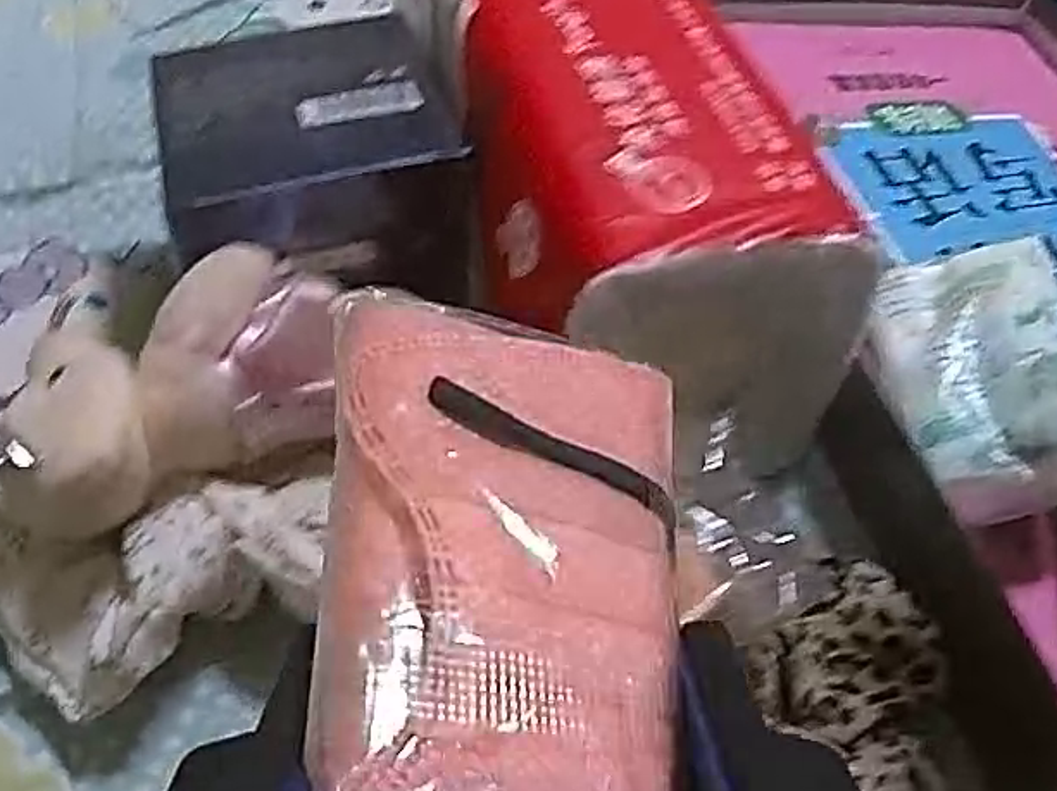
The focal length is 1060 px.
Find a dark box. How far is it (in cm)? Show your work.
Location: (304, 168)
Opposite edges: (162, 184), (465, 150)
Apparent size = √((465 - 162)² + (184 - 150)²) = 305 px
Real size ≈ 7.3 cm
Depth = focal length · real size / apparent size = 1060 · 7.3 / 305 = 25.4 cm
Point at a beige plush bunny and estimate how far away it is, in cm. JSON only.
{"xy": [130, 400], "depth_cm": 20.4}
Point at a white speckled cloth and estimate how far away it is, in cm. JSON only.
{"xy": [168, 574], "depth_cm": 20.1}
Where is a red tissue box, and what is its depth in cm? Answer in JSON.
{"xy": [616, 107], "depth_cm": 23.1}
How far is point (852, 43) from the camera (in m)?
0.401
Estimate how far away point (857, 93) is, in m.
0.382
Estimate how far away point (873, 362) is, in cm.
27.0
